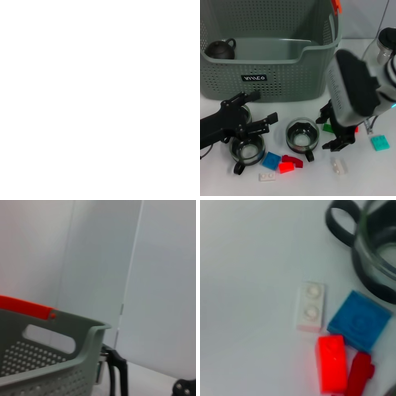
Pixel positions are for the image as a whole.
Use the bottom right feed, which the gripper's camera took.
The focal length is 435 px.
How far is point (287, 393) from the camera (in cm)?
26.6
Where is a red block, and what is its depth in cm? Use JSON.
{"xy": [332, 363], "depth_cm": 26.4}
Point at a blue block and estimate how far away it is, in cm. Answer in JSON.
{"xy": [360, 321], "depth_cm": 28.2}
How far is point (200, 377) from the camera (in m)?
0.262
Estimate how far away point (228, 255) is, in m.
0.299
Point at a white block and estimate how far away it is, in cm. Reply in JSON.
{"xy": [311, 305], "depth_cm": 28.9}
